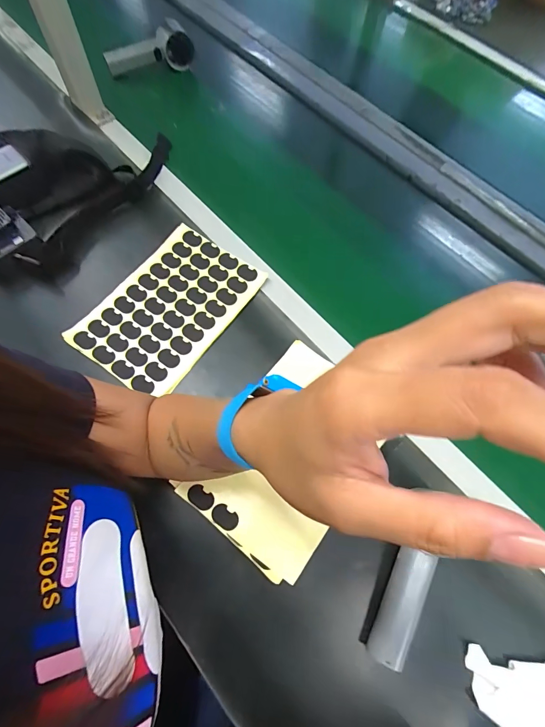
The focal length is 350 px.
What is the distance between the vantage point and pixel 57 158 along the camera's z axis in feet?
1.776

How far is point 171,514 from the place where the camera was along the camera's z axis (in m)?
0.365

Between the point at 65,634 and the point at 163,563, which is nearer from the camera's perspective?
the point at 65,634

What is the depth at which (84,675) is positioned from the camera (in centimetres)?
19.2

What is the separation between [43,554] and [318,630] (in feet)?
0.845

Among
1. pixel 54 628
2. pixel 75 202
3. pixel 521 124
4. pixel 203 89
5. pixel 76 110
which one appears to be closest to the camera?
pixel 54 628

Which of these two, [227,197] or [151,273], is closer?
[151,273]

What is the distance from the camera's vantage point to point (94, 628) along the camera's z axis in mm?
213

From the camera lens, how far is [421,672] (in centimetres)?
31.5

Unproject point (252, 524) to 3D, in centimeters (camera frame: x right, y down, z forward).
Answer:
(-2.1, 16.6, 35.2)

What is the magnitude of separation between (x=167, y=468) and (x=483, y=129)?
3.364 ft

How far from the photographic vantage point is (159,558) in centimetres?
35.0

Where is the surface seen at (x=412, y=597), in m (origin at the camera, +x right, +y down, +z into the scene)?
(0.128, 0.215, 0.312)

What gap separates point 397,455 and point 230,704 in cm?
28.1

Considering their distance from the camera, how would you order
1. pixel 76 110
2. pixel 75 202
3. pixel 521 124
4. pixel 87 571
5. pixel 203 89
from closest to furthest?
pixel 87 571
pixel 75 202
pixel 76 110
pixel 203 89
pixel 521 124

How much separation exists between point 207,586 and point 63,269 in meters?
0.434

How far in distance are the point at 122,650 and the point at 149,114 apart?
2.665ft

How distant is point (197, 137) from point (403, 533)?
79.3cm

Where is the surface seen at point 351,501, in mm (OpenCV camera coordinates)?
(26, 46, 113)

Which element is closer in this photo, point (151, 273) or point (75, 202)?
point (151, 273)

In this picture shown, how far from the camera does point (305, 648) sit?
1.048 feet

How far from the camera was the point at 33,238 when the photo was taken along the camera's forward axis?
0.467m

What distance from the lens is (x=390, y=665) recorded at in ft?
0.963
